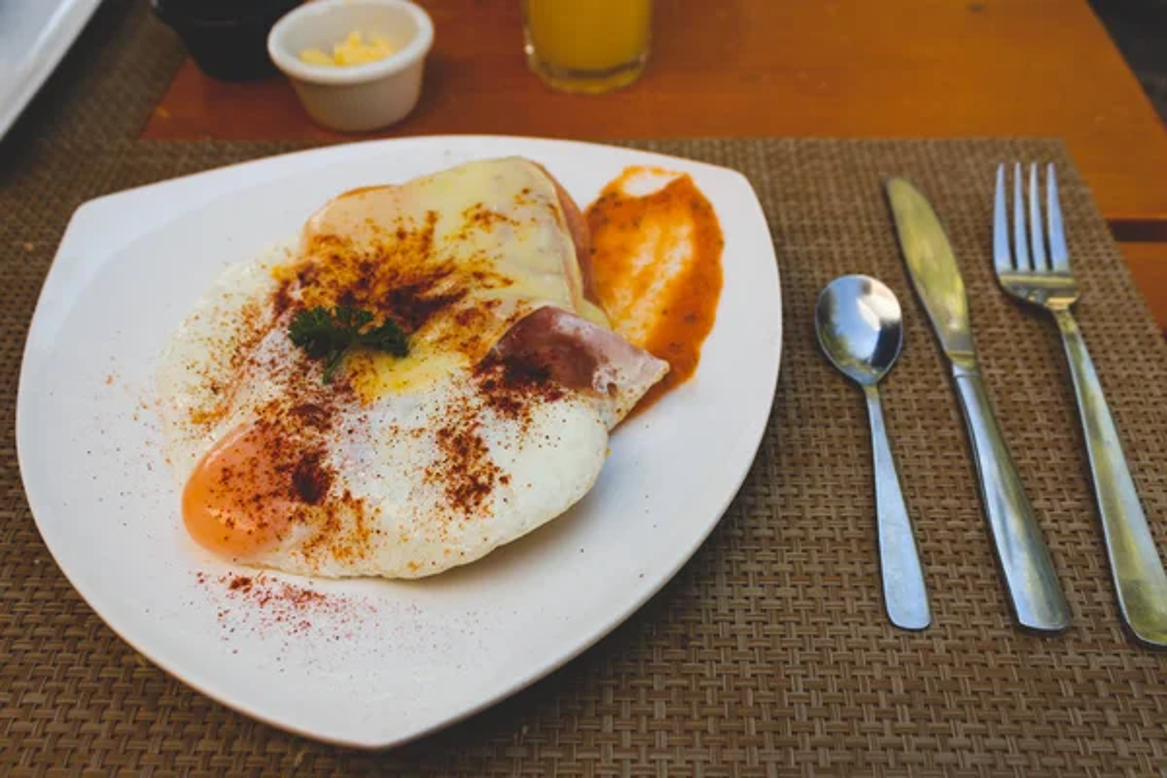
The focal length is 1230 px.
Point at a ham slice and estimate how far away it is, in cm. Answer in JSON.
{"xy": [582, 358], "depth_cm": 40.3}
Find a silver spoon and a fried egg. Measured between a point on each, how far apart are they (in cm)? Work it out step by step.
Silver spoon: at (866, 362), depth ≈ 46.0 cm
Fried egg: at (415, 411), depth ≈ 39.6 cm
Gap in the image plane ≈ 16.1 cm
Depth gap = 46.0 − 39.6 = 6.4 cm
Distance = √(gap in the image plane² + depth gap²) = √(16.1² + 6.4²) = 17.3 cm
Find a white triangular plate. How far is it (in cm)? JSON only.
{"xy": [368, 621], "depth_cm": 36.3}
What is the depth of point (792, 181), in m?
0.545
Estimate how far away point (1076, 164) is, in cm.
55.6
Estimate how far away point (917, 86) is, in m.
0.611
